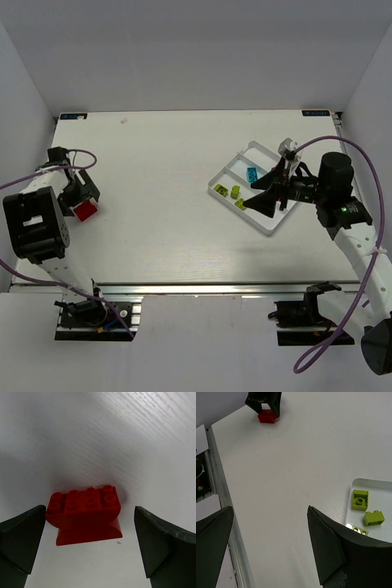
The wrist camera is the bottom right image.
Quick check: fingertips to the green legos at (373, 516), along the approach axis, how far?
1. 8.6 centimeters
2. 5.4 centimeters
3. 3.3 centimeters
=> 1.
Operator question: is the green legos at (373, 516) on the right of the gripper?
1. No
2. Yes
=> 2.
